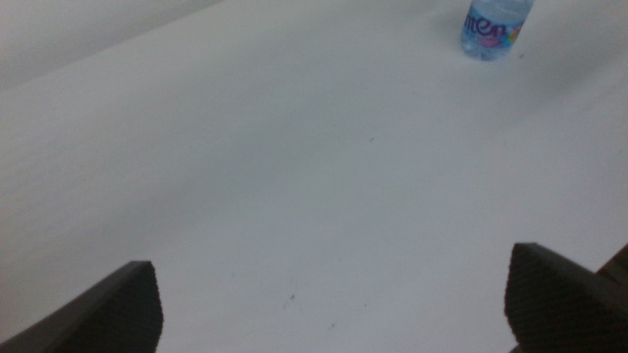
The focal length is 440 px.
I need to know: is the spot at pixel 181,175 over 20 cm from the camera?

Yes

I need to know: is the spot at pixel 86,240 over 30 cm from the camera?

Yes

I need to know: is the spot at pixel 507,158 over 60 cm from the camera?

No

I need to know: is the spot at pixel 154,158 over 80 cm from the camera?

No

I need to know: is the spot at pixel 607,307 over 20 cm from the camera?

No

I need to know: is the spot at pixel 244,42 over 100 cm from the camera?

No

